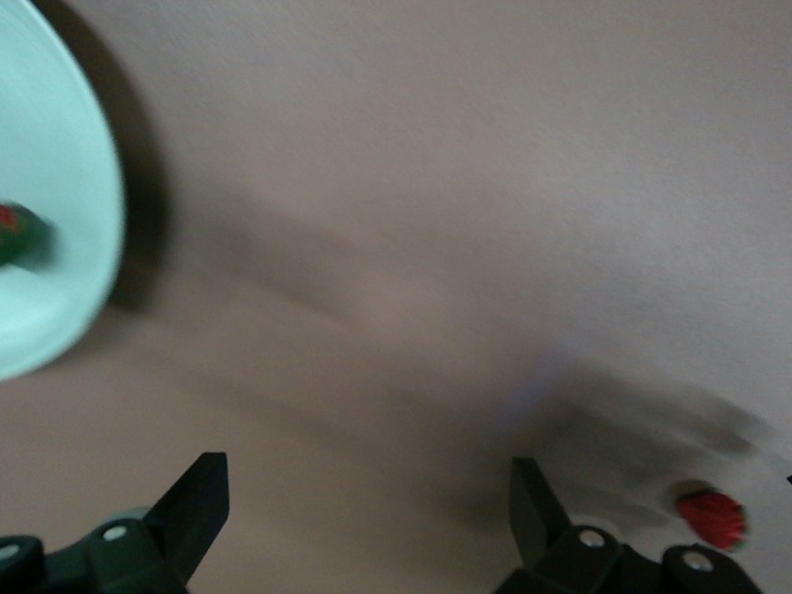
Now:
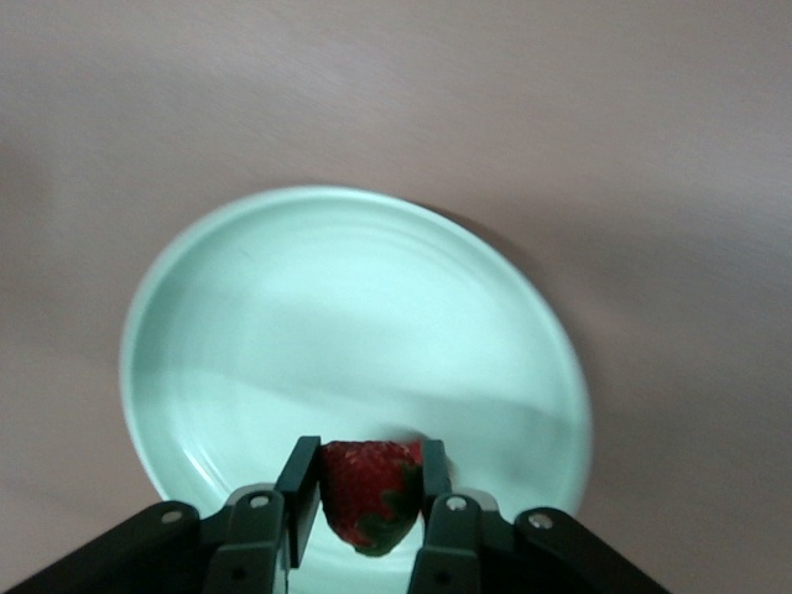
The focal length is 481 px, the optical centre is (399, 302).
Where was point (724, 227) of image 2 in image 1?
[280, 55]
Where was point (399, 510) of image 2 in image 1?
moved
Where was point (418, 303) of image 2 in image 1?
out of view
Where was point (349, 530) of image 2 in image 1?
moved
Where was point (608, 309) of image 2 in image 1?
[183, 116]
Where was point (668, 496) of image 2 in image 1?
[238, 306]
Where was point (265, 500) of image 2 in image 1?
on the gripper
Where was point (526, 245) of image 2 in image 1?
[107, 33]
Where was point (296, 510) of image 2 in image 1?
on the gripper
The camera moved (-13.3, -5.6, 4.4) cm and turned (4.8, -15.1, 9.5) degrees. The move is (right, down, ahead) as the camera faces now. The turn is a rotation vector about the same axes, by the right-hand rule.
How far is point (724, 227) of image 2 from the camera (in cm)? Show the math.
In image 1: (280, 55)
Lens distortion: small
With the camera's turn undone = (280, 55) rotated by (-4.8, 15.1, -9.5) degrees = (378, 123)
Disparity in x = 378 - 724 = -346 px
Pixels from centre = 378 - 399 = -21 px
Depth = (focal length * move right - pixels from centre * move ahead) / disparity = (481 * (-13.3) - (-21) * 4.4) / (-346) = (-6397.3 - (-92.4)) / (-346) = -6304.9 / (-346) = 18.2 cm
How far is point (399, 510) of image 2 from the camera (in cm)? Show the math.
In image 1: it moved, so can't triangulate
Estimated depth ~ 12.9 cm
